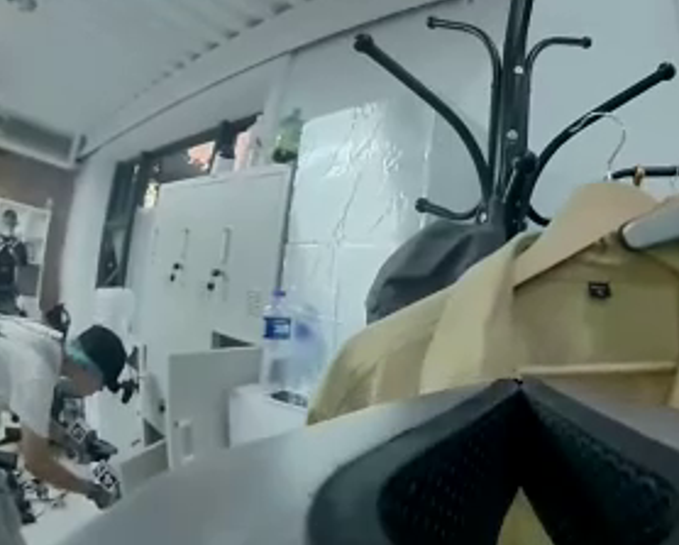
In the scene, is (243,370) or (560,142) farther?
(243,370)

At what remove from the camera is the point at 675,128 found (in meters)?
0.652

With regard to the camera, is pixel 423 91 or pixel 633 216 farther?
pixel 423 91

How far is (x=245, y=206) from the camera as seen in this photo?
1.124 meters

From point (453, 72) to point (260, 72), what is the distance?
1.383 meters

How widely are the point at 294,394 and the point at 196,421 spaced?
23.8 cm

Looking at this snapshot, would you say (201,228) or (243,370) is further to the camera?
(201,228)

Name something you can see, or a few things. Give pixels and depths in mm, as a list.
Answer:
- shirt (626, 314): 227 mm

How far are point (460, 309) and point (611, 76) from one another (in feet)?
3.468

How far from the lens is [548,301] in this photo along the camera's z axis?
0.843 feet

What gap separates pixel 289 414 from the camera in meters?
0.779

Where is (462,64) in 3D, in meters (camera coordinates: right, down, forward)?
(0.403, -0.766, 1.175)

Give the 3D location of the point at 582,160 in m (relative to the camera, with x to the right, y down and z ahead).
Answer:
(0.669, -0.313, 0.850)

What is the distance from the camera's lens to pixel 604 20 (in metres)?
0.795

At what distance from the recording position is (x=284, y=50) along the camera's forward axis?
6.170 ft

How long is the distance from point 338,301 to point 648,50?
1146 millimetres

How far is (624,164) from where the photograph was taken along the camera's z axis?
762 millimetres

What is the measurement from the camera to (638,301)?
0.222 m
